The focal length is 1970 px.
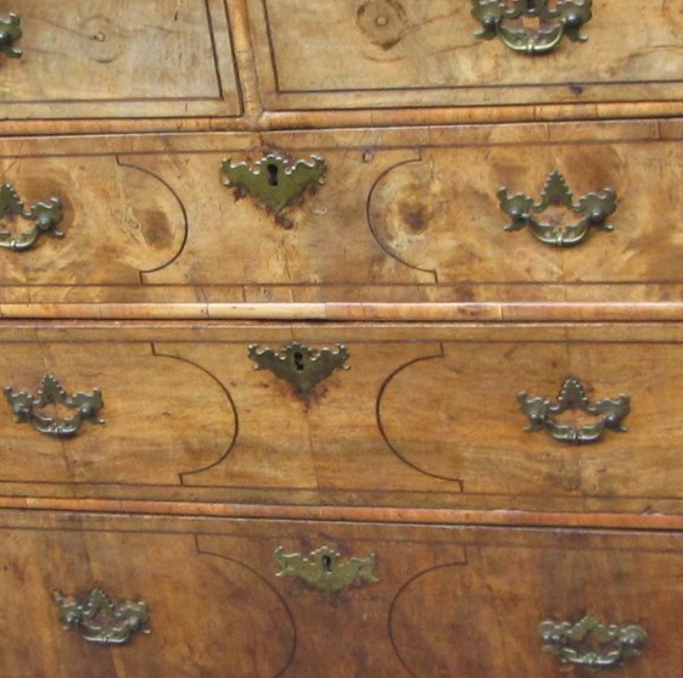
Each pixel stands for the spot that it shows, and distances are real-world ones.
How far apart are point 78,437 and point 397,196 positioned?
42 centimetres

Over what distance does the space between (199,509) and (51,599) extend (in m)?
0.20

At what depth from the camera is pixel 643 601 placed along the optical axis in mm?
1838

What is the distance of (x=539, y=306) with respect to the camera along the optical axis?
66.7 inches

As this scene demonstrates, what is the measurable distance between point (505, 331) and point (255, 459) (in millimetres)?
285

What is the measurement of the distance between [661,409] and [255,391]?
1.20 ft

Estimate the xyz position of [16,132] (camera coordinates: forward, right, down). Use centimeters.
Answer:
(170, -28, -18)

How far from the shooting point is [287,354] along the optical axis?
1774 millimetres

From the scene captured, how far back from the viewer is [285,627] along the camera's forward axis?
1.94m

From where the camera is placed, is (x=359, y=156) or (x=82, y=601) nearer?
(x=359, y=156)

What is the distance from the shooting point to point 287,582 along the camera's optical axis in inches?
75.3

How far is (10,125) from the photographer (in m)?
1.70

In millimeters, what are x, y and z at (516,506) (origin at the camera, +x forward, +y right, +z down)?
(1815, 160, 154)

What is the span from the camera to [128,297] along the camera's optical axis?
5.81ft

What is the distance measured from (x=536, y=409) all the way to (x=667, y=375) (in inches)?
4.7

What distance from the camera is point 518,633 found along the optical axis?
1.89 meters

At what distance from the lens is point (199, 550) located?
1.92 metres

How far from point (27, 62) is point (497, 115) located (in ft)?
1.32

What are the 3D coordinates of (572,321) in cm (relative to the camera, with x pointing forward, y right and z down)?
(170, 20, -1)
